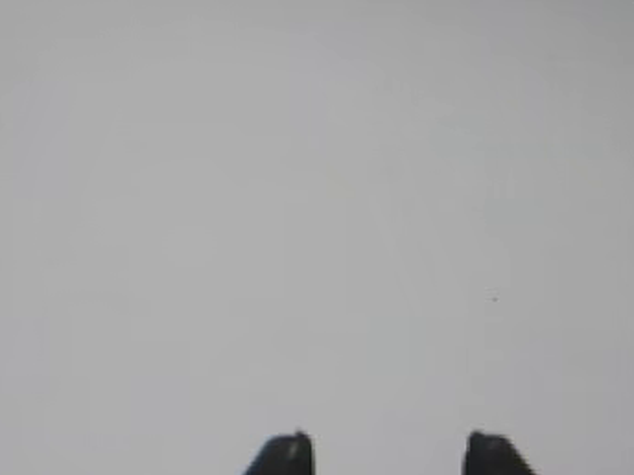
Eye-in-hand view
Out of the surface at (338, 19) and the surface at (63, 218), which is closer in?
the surface at (63, 218)

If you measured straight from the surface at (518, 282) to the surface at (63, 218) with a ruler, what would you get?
22.6 cm

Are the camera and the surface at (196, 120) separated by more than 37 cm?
yep

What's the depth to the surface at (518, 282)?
42.8 cm

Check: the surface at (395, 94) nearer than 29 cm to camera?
nope

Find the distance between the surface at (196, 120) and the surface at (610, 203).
23.0 cm

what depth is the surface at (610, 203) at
46.7 cm

